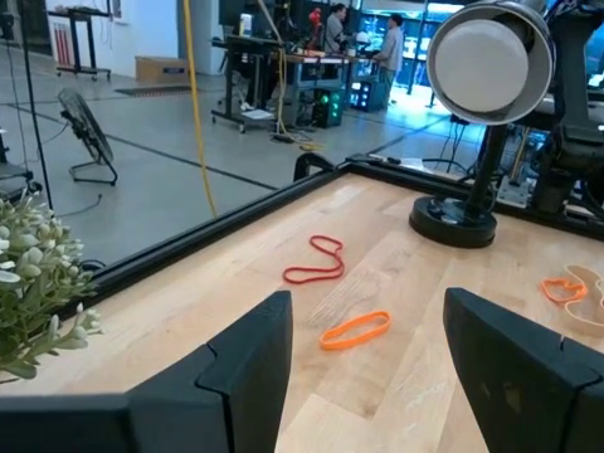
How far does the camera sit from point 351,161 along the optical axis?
2.694 ft

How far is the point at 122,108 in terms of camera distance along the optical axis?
513.9cm

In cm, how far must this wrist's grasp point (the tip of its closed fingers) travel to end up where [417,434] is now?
21.0

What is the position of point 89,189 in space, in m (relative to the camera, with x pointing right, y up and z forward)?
(-1.450, 0.254, 2.886)

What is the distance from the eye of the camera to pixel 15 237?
17.2 cm

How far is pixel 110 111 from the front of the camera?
4959 millimetres

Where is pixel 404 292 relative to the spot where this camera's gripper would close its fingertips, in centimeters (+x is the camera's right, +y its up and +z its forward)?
(9.4, -5.1, 32.5)

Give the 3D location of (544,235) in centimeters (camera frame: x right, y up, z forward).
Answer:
(38.2, -1.5, 61.5)

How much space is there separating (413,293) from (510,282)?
137 millimetres

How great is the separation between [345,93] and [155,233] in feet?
11.511

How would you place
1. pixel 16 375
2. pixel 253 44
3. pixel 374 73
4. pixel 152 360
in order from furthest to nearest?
1. pixel 374 73
2. pixel 253 44
3. pixel 152 360
4. pixel 16 375

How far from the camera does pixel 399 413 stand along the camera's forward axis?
0.284m

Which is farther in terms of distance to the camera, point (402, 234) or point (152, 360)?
point (402, 234)

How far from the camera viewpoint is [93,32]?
544.9 centimetres

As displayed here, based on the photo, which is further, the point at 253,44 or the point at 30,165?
the point at 253,44

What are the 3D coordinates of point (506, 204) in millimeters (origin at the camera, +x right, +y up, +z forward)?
(358, 39, 690)

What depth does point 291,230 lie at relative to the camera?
0.542 metres

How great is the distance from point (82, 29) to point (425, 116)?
4612 millimetres

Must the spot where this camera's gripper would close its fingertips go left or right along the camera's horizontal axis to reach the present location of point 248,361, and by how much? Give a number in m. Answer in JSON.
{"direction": "left", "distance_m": 0.026}

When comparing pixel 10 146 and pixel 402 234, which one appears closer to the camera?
pixel 402 234

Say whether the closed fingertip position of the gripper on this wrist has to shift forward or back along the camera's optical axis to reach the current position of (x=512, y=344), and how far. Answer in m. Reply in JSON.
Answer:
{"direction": "back", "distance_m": 0.038}

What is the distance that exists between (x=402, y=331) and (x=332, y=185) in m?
0.397

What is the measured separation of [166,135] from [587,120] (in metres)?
4.199

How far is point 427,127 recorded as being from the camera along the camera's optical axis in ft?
17.067

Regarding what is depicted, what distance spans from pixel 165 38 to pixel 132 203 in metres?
4.011

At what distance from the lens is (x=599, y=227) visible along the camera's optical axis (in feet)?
2.070

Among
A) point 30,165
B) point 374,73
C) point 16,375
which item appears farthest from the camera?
point 374,73
